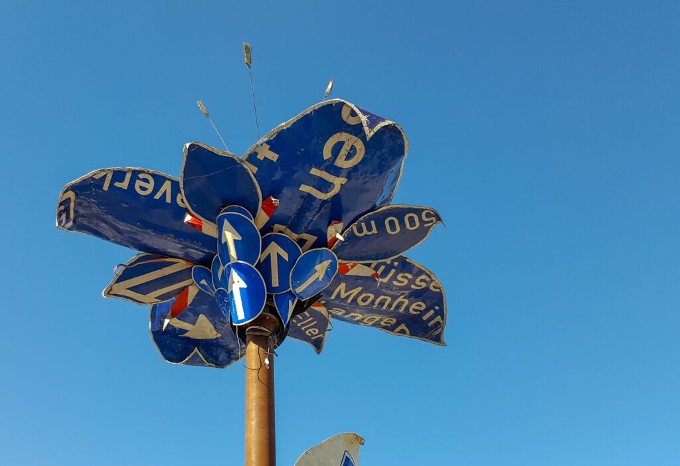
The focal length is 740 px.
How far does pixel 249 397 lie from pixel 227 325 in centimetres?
363

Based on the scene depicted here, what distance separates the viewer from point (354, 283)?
13812 mm

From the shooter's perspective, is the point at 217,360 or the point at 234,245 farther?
the point at 217,360

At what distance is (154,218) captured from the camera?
11.6 meters

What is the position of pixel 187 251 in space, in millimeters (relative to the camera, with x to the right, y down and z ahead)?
(-2520, 302, 12242)

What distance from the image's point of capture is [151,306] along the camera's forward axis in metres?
14.1

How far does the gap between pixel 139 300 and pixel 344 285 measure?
12.1 ft

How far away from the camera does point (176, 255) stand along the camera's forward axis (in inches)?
489

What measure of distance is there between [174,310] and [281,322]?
113 inches

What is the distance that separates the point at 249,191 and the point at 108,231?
237cm

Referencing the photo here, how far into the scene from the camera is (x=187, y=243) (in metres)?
12.0

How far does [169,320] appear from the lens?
13945 millimetres

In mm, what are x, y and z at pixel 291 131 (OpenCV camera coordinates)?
(-723, -1530, 11117)

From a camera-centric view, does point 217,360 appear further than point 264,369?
Yes

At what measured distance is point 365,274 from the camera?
45.0 feet

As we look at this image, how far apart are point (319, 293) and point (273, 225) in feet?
5.24

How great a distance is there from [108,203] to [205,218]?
1.49 metres

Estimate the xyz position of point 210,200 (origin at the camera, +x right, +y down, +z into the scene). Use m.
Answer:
(-2.02, -0.51, 11.52)

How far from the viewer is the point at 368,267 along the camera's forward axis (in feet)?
44.7

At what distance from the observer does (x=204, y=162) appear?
36.6ft

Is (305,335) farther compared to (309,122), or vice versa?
(305,335)
